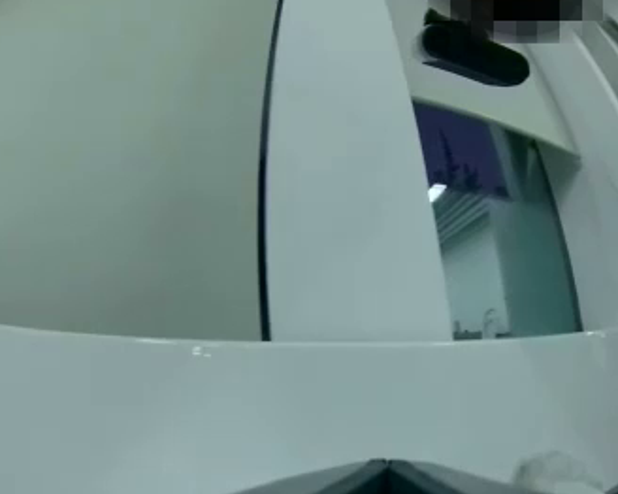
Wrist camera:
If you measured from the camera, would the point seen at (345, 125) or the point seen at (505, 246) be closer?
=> point seen at (345, 125)
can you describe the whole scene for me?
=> a smooth pale surface runs across the bottom, with a big plain greyish panel on the left and a white upright section beside it. on the right there's a glass-like opening showing part of a room, with a dark rounded object above it. the dark tip of what looks like the gripper pokes in at the bottom edge.
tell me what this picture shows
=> it's a close view over a white surface towards pale upright panels and a glassy opening, with a dark gripper tip at the bottom.
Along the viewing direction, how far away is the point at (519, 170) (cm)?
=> 101.7
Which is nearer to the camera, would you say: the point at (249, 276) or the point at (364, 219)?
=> point at (364, 219)
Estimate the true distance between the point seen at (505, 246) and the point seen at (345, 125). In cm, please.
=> 81.8
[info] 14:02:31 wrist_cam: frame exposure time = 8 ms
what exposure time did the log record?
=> 8 ms
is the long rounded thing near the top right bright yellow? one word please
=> black
